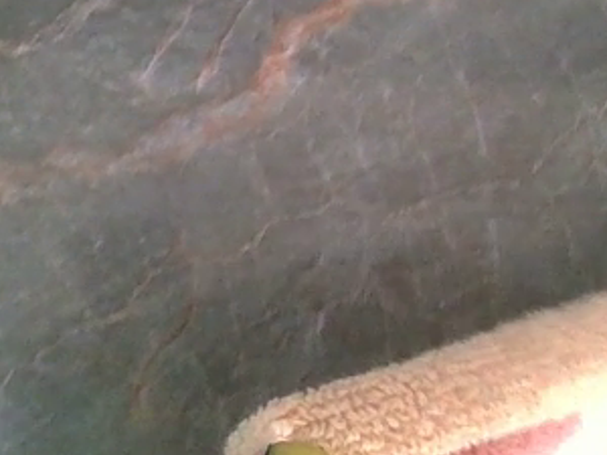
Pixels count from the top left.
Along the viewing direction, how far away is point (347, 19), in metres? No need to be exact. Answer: Approx. 0.19 m.
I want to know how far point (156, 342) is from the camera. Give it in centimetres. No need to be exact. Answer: Approx. 18 cm.
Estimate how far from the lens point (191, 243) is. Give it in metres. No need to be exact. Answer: Approx. 0.19 m.
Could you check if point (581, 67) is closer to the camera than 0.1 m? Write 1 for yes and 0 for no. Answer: 0
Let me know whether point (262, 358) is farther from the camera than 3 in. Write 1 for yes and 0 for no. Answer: 1
